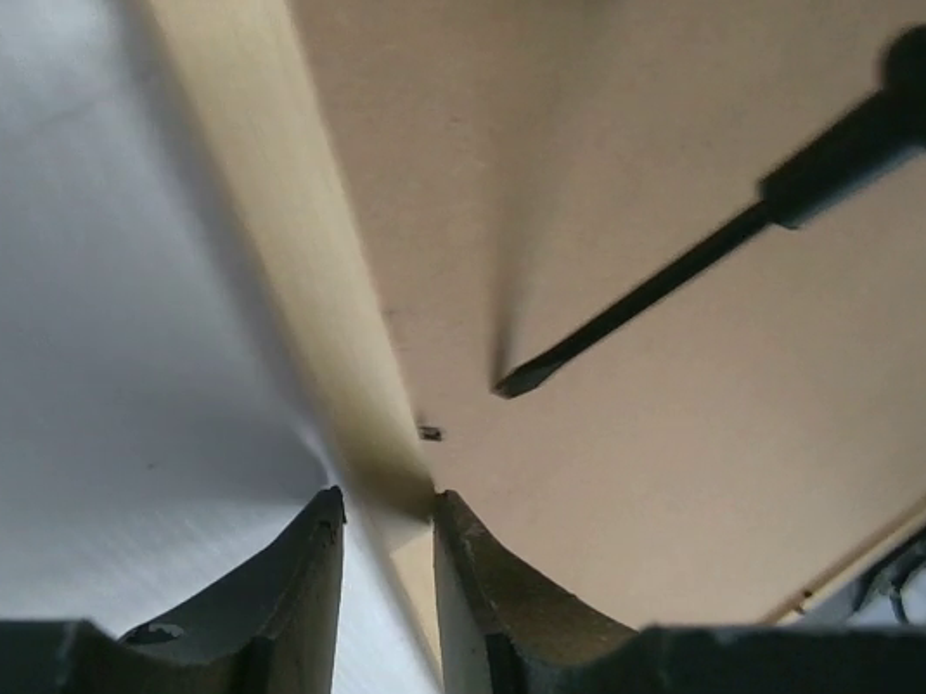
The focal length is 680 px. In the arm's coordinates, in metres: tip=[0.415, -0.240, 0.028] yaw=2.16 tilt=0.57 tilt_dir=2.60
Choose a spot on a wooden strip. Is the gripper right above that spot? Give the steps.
Wooden strip: pixel (234, 56)
Spot straight below the gripper: (371, 487)
Error right in the picture ≈ -0.020 m
Error up in the picture ≈ 0.089 m
Picture right, in the arm's axes = (cos(yaw), sin(yaw)) = (cos(2.16), sin(2.16)) = (-0.556, 0.831)
Picture up, in the arm's axes = (-sin(yaw), cos(yaw)) = (-0.831, -0.556)
Move = error right * picture right + error up * picture up = -0.020 * (-0.556, 0.831) + 0.089 * (-0.831, -0.556) = (-0.063, -0.066) m
Goal = tip + move = (0.415, -0.240) + (-0.063, -0.066) = (0.352, -0.306) m
Length of the move = sqrt((-0.063)^2 + (-0.066)^2) = 0.091 m
Lined up (within 0.02 m)? 0.091 >= 0.02, so no
